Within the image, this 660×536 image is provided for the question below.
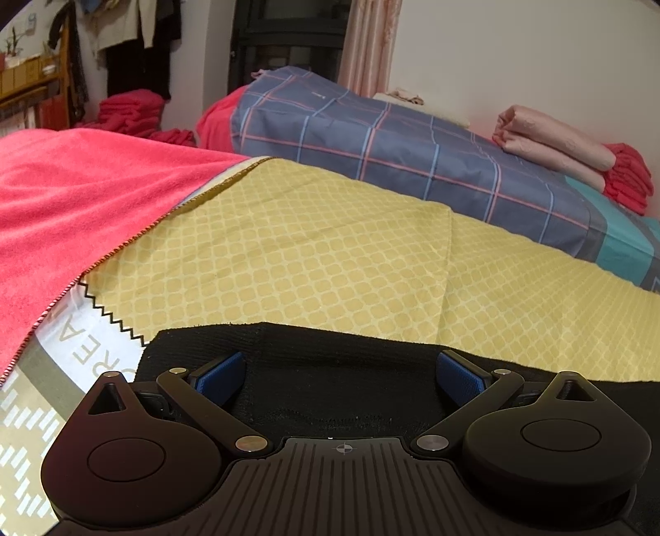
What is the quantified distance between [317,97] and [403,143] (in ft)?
1.031

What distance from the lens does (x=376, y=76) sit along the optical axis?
1132mm

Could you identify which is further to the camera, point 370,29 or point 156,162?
point 370,29

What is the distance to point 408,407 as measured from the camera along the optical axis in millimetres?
128

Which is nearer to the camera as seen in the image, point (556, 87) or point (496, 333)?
point (496, 333)

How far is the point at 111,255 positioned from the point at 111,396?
0.139m

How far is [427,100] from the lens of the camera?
1124mm

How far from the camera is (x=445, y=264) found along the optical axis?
0.234 metres

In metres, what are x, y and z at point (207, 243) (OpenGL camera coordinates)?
(-0.099, 0.027, -0.213)

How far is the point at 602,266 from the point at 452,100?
2.937 feet

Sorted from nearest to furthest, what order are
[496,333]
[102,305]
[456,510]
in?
[456,510]
[102,305]
[496,333]

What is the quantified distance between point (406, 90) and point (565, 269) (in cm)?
117.4

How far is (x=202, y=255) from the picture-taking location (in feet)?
0.668

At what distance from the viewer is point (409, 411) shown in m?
0.127

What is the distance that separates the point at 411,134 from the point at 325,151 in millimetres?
232

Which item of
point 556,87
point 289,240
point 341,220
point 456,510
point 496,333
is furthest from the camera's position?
point 556,87

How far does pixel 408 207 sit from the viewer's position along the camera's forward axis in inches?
11.55

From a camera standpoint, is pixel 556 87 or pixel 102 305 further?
pixel 556 87

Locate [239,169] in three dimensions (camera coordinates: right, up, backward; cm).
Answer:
(-10.5, 11.3, -29.1)

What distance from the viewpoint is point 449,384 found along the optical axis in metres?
0.122

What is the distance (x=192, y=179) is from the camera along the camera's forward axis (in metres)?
0.269

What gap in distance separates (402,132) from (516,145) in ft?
1.643

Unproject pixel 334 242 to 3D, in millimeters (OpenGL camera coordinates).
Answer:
(-5, 28, -233)
